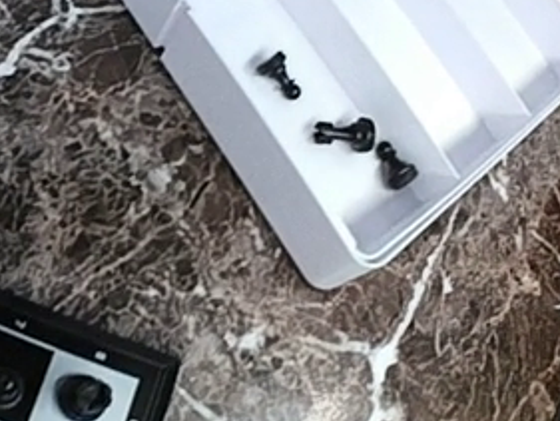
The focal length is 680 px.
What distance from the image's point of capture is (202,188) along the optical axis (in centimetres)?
30.1

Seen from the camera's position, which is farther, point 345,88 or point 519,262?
point 519,262

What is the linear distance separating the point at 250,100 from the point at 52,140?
8.5 centimetres

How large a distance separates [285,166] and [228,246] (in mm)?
45

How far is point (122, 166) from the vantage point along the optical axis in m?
0.288

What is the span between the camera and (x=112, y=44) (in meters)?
0.306

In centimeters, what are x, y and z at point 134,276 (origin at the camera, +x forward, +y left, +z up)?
(27.4, 5.9, -2.7)

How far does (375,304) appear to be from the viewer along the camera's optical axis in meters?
0.323

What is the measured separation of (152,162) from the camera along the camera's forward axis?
0.295 m

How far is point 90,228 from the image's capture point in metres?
0.272

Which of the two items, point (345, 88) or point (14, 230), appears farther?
point (345, 88)

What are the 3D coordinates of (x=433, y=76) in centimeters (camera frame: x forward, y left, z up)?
(38.8, -9.1, 7.5)

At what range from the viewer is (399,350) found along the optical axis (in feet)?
1.051

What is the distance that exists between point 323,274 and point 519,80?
0.219 m

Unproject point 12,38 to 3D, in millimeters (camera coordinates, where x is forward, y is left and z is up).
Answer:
(283, 119, 76)

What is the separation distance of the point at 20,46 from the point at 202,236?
0.117 m

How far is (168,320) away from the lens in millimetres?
275

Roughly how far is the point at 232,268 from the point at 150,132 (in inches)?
2.76

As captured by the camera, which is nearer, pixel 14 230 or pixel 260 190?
pixel 14 230

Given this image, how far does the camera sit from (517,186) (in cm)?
39.6

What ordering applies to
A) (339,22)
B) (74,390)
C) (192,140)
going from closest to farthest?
(74,390) → (192,140) → (339,22)

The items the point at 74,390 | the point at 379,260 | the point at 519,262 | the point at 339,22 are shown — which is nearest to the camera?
the point at 74,390

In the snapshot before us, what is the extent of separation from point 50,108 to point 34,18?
47 mm
